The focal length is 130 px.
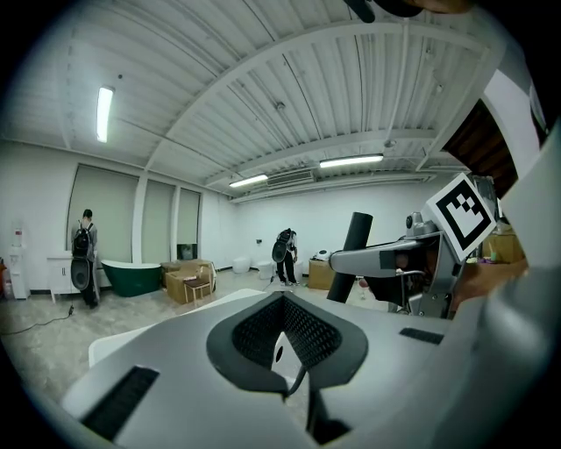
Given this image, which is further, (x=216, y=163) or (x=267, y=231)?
(x=267, y=231)

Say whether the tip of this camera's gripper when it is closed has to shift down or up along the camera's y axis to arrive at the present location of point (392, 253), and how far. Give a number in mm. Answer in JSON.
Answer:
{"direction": "up", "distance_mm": 25}

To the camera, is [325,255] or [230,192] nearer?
[325,255]

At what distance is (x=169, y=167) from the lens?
103.15 inches

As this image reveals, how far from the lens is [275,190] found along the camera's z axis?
376.9 cm

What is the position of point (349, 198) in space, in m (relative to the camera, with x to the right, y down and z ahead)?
(1.900, -0.729, 3.360)

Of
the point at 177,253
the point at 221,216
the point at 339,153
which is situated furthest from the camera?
the point at 221,216

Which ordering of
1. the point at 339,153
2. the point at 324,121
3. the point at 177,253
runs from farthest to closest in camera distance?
the point at 177,253 > the point at 339,153 > the point at 324,121

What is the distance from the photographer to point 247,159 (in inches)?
109.11

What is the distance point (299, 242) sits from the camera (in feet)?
12.722

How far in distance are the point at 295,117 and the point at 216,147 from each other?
1615 mm

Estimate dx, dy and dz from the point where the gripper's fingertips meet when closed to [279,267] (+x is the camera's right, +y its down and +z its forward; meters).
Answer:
(-0.038, 0.960, 2.970)

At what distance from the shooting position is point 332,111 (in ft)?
4.878

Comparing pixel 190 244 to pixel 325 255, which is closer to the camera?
pixel 325 255

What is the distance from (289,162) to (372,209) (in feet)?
8.078

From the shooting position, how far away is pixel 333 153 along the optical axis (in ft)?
8.183

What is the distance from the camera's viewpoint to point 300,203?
3.963 meters

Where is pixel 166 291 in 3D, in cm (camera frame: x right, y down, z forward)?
(-238.3, 139.2, 206.0)

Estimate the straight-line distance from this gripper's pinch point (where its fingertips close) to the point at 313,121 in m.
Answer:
2.384

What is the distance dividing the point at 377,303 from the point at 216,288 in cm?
331.2

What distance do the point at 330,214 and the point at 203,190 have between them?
3.981 m

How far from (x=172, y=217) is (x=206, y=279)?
2.178 metres

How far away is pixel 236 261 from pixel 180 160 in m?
3.239

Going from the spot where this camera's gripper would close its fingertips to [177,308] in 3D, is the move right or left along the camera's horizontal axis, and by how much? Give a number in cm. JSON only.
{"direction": "left", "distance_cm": 169.9}

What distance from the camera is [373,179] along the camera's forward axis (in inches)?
106.95

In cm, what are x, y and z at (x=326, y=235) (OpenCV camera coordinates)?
(128.7, 29.4, 355.7)

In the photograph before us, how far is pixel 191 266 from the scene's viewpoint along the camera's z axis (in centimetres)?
230.2
